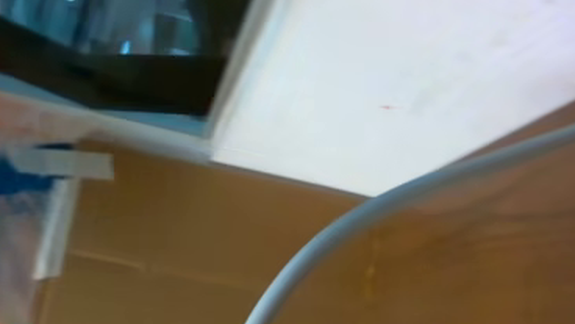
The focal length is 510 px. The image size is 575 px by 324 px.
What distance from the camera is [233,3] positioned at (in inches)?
24.54

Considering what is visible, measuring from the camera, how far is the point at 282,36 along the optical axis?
1.946 feet

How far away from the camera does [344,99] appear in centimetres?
70.6

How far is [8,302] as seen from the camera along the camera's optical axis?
0.796 metres

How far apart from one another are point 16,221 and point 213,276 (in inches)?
14.57

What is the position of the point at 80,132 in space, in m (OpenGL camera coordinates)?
(-0.396, 0.058, -0.930)

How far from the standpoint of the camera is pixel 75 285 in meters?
0.838

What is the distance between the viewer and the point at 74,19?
0.699 metres

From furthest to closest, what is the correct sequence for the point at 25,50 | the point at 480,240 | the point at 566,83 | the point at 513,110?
the point at 25,50
the point at 480,240
the point at 513,110
the point at 566,83

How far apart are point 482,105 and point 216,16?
0.347 metres

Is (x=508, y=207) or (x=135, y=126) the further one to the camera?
(x=135, y=126)

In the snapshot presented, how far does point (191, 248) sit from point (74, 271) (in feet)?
0.706

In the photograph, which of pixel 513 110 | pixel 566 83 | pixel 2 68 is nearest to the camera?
pixel 566 83

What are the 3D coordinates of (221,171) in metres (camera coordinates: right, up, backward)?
(-0.132, -0.019, -0.987)

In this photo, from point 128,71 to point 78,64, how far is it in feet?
0.297

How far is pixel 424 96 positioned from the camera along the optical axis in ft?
2.198

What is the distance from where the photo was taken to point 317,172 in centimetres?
97.1

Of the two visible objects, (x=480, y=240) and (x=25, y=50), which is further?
(x=25, y=50)

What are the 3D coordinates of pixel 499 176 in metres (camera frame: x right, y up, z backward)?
(0.275, -0.021, -0.719)

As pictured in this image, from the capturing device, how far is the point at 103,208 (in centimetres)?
89.6

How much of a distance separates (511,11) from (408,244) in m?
0.472

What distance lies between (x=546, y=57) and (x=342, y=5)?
0.702 feet

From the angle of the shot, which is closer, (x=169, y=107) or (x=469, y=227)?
(x=469, y=227)
